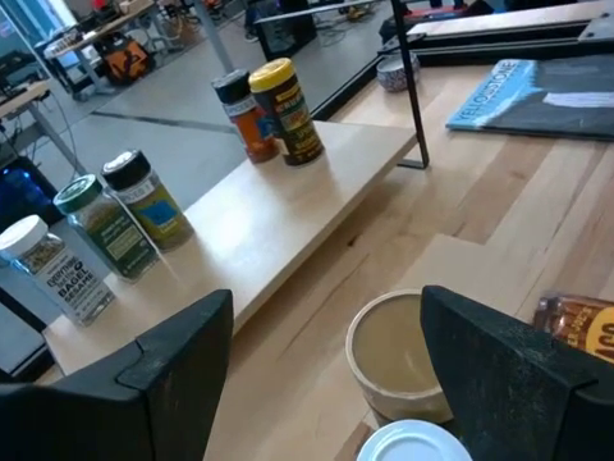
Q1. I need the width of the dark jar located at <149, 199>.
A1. 4.0 cm

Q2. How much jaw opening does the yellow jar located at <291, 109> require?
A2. 4.1 cm

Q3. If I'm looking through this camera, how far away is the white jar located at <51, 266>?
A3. 37.0 cm

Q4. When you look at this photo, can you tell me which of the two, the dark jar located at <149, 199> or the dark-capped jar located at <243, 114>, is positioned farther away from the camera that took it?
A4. the dark-capped jar

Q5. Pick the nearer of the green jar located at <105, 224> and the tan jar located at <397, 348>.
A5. the tan jar

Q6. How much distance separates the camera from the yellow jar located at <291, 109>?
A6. 44.0 cm

